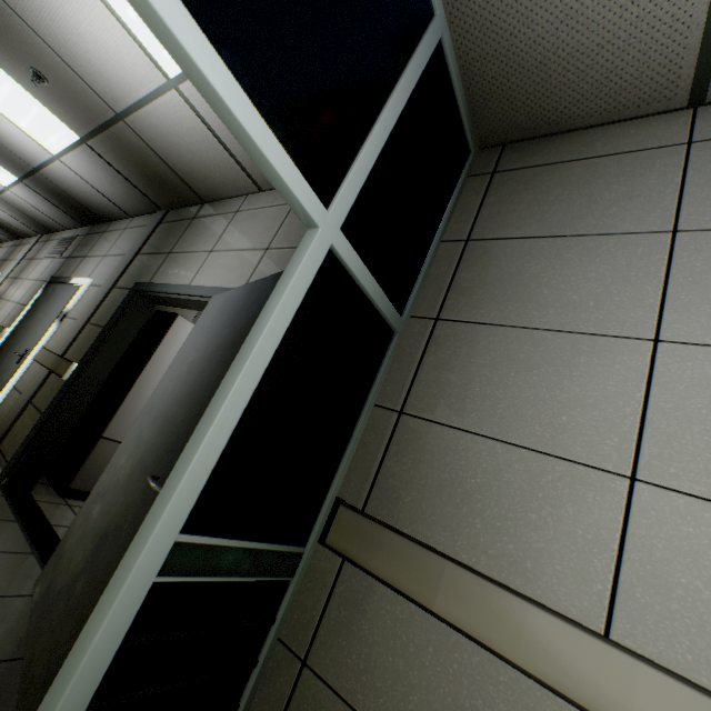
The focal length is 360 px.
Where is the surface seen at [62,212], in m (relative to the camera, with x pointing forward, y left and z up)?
(6.16, 5.07, 2.47)

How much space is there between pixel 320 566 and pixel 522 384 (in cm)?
107

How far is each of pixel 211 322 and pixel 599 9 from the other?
7.80ft

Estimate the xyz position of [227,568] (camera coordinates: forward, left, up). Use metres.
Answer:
(1.14, 0.41, -0.68)

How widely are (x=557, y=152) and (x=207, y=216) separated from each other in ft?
10.8

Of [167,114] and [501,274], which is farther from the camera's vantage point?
[167,114]

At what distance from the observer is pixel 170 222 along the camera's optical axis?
4.25 metres

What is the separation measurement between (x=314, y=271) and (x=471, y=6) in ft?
4.73

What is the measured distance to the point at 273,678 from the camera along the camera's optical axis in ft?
4.27

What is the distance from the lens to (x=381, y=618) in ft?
4.02

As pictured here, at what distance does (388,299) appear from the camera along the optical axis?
5.27 ft

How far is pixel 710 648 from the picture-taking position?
859mm

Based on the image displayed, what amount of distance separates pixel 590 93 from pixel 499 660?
2.31 m

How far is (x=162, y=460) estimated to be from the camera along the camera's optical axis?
1.60 metres

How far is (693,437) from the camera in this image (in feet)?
3.46

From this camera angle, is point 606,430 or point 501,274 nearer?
point 606,430

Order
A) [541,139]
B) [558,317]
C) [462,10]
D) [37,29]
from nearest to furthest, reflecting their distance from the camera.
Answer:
1. [558,317]
2. [462,10]
3. [541,139]
4. [37,29]

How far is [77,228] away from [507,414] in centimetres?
828

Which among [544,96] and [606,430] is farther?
[544,96]

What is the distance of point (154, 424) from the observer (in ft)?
6.52

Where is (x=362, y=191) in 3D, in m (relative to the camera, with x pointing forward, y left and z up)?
(1.40, -0.03, 0.64)

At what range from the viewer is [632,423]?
1142 millimetres

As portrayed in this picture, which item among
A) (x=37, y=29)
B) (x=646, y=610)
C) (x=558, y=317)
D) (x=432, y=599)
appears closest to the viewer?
(x=646, y=610)
